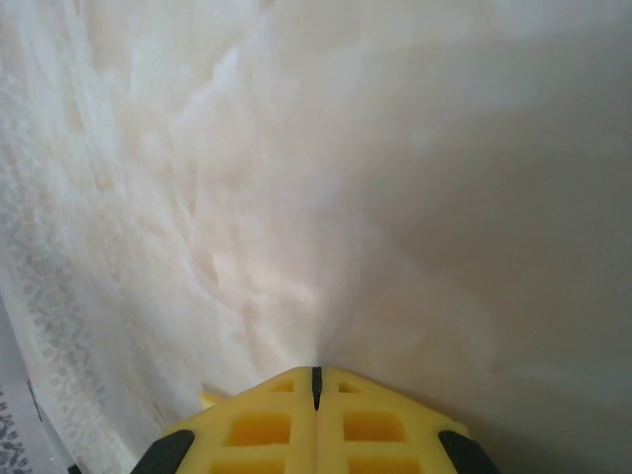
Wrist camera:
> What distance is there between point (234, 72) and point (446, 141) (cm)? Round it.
5
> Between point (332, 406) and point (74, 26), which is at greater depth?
point (74, 26)
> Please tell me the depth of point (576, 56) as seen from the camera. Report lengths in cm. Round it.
4
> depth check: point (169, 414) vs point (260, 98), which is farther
point (169, 414)
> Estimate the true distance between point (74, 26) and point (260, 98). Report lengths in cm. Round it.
10
